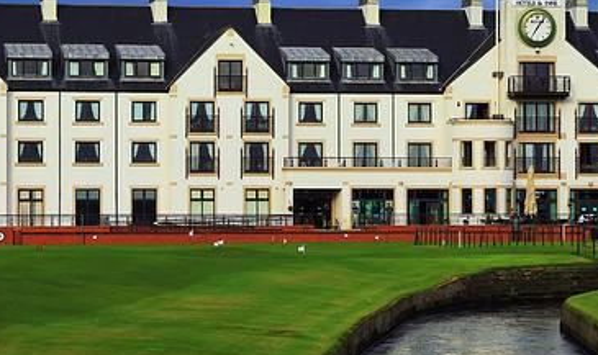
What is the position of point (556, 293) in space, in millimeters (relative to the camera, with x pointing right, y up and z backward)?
(11234, -5069, -73537)

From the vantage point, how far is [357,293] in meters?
58.2

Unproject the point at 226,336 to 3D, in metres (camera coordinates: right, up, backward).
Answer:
(-1.63, -3.59, -38.02)

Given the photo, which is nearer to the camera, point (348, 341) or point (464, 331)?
point (348, 341)

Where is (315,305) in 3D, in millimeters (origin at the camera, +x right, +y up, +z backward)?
(493, -3868, -50928)

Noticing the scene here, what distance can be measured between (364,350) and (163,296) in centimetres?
584

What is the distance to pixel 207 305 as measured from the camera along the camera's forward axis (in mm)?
45226

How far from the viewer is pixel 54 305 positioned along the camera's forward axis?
41.9 metres

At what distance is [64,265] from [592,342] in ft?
58.2

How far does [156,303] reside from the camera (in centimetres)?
4442

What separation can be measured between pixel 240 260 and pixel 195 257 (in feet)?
6.06

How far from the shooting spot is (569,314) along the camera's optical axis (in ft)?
178

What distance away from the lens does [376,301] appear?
182ft

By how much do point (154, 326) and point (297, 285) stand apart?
19336mm

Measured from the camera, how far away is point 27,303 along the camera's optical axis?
4170cm

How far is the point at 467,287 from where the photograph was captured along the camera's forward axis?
69.3 metres

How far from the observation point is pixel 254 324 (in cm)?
4175

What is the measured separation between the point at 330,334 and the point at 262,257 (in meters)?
30.1

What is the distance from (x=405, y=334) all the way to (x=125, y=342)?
20.0 metres
